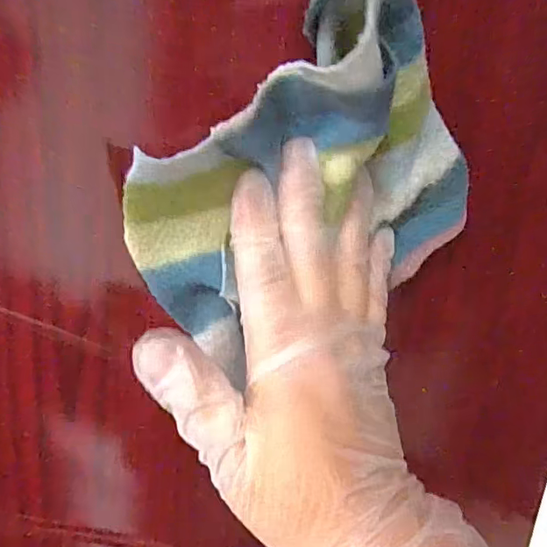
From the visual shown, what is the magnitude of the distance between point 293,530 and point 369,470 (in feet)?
0.111

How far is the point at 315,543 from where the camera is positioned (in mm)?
173

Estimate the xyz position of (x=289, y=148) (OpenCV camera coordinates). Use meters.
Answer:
(0.007, -0.051, 0.205)

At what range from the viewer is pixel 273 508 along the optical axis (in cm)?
17.3

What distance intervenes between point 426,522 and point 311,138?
0.152m

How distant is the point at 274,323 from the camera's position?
7.54 inches

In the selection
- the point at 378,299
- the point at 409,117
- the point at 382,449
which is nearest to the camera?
the point at 382,449

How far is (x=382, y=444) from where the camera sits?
0.647 ft

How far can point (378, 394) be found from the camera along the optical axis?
0.211 meters

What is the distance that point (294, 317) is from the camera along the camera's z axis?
0.194 metres

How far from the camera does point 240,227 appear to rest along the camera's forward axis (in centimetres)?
19.9

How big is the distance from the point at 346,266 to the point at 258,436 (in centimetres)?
8.1

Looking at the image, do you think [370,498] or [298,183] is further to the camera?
[298,183]

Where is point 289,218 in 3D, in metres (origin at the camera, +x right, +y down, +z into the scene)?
(0.007, -0.022, 0.204)

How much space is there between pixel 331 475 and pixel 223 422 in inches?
1.62

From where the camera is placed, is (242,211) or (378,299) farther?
(378,299)

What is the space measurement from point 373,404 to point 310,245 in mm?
69

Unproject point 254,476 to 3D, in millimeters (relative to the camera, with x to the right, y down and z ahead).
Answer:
(-6, 68, 173)

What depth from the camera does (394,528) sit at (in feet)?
0.580

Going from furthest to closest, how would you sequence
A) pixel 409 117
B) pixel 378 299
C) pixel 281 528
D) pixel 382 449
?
pixel 378 299
pixel 409 117
pixel 382 449
pixel 281 528

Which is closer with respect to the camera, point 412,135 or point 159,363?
point 159,363

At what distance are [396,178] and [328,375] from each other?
0.099 metres

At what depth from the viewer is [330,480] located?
0.173 m
